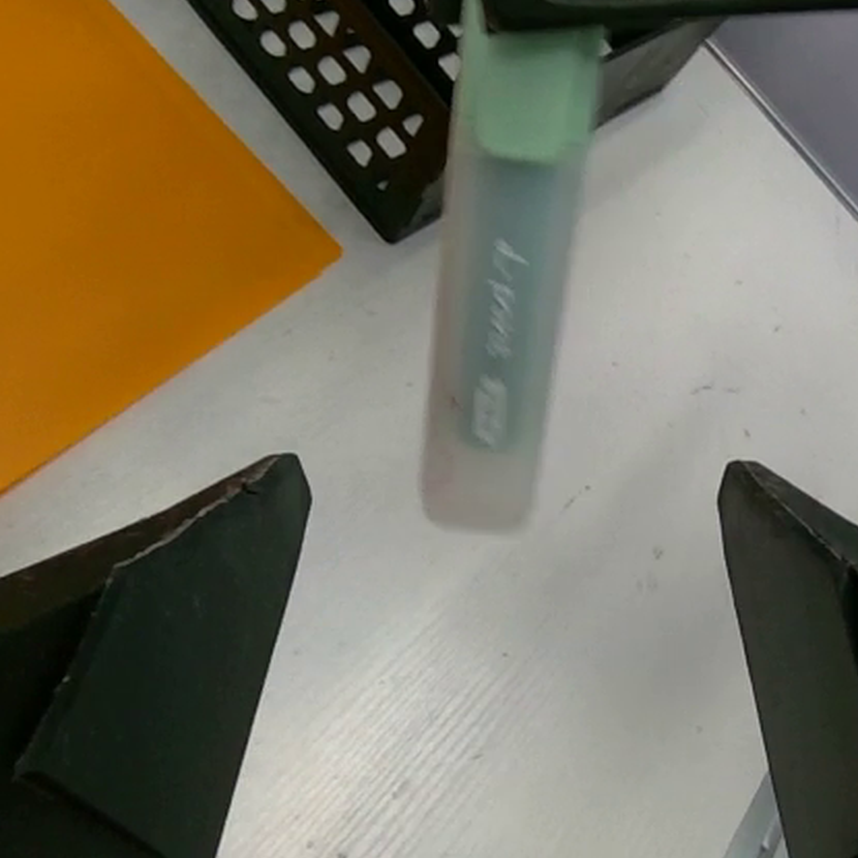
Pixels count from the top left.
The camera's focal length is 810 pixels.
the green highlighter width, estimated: 0.02 metres
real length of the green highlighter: 0.09 metres
